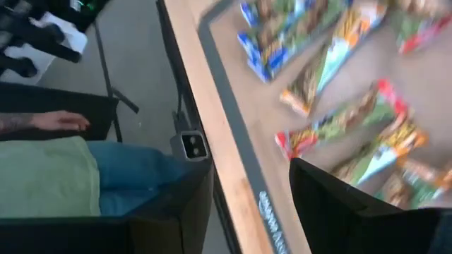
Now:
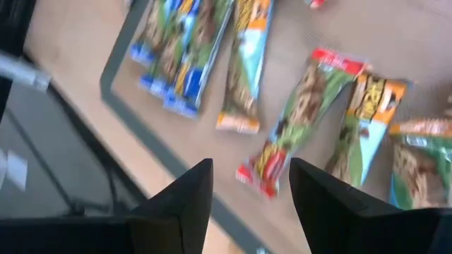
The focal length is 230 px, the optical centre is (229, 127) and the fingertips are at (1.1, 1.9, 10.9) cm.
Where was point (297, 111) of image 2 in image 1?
[342, 117]
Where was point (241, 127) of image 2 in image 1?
[296, 107]
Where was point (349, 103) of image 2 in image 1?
[382, 130]
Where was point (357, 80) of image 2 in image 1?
[396, 118]
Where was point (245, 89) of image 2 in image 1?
[314, 82]
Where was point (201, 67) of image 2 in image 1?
[290, 49]
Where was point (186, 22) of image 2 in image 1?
[296, 7]
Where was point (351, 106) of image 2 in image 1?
[381, 133]
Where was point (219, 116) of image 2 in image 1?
[284, 91]
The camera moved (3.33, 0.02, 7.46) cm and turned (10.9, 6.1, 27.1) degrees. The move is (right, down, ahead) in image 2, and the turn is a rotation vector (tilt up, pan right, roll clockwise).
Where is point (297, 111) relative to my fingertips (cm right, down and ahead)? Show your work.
In image 1: (342, 117)
Lens distortion: small
Without the rotation = (342, 117) rotated by (-10.9, -6.1, -27.1) degrees = (307, 116)
Disparity in x = 307 − 297 = 10 px
Pixels from centre = 307 − 229 = 78 px
Depth = (focal length × move right − pixels from centre × move ahead) / disparity = (230 × 3.33 − 78 × 7.46) / 10 = (765.9 − 581.88) / 10 = 184.02 / 10 = 18.4 cm
Right of the camera = (x − centre x) × depth / focal length = (297 − 229) × 18.4 / 230 = 5.4 cm
Down from the camera = (y − centre y) × depth / focal length = (111 − 127) × 18.4 / 230 = -1.3 cm
From the fingertips = (right, down, depth) − fingertips = (5.4, -1.3, 18.4) − (1.1, 1.9, 10.9) = (4.3, -3.2, 7.5) cm
Between the fingers? no
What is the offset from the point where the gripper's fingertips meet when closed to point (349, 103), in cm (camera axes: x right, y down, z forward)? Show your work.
In image 1: (382, 130)
Lens distortion: small
Without the rotation = (382, 130) rotated by (-10.9, -6.1, -27.1) degrees = (344, 111)
Disparity in y = 111 − 103 = 8 px, too small to triangulate
Depth ≈ 17.4 cm
Right of the camera = (x − centre x) × depth / focal length = (349 − 229) × 17.4 / 230 = 9.1 cm
Down from the camera = (y − centre y) × depth / focal length = (103 − 127) × 17.4 / 230 = -1.8 cm
From the fingertips = (right, down, depth) − fingertips = (9.1, -1.8, 17.4) − (1.1, 1.9, 10.9) = (8.0, -3.7, 6.5) cm
Between the fingers? no
